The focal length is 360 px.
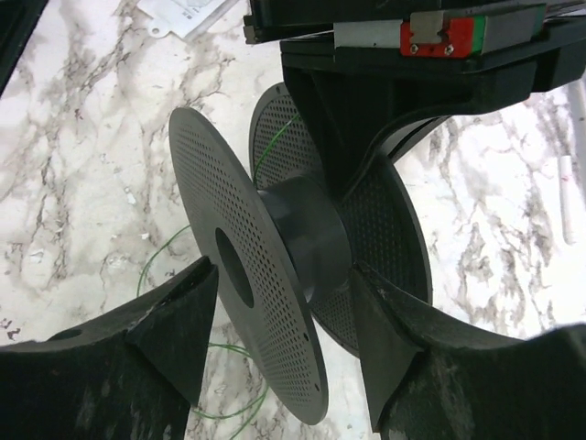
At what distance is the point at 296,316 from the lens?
14.4 cm

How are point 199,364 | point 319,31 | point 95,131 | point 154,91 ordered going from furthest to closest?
point 154,91 > point 95,131 > point 319,31 > point 199,364

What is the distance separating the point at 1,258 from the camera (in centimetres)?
32.1

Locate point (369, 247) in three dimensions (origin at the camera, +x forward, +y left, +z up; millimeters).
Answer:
(188, -39, -13)

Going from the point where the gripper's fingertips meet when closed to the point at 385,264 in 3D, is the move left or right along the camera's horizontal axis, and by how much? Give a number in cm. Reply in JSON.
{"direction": "right", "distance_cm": 5.1}

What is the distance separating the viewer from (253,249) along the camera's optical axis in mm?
154

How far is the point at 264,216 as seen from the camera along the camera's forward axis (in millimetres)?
136

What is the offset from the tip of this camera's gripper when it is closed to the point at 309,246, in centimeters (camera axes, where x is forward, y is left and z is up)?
(4.7, -1.3, 0.7)

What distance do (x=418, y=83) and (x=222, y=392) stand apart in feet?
1.00

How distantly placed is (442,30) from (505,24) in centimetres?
1.4

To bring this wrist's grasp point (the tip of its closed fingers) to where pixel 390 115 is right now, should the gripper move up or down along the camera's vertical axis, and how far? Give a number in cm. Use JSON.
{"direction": "up", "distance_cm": 5.7}

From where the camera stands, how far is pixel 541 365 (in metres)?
0.04

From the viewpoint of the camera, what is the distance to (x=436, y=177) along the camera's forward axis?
0.44 m

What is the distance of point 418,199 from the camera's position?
1.387ft

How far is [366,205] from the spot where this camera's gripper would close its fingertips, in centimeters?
5.9

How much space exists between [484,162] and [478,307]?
18.7 cm

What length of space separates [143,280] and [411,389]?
318 mm

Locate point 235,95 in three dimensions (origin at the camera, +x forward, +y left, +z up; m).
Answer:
(0.420, 0.070, 0.148)

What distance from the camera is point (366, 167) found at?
15.9 cm

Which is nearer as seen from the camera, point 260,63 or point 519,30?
point 519,30

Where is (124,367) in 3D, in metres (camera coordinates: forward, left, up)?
(0.069, 0.033, -0.028)

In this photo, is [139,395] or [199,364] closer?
[139,395]

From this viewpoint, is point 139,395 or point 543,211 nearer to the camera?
point 139,395

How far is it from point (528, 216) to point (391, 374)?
0.46 m

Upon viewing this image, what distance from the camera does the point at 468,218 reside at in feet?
1.40

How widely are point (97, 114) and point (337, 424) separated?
397mm

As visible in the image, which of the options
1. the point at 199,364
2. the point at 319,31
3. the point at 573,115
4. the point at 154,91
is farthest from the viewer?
the point at 573,115
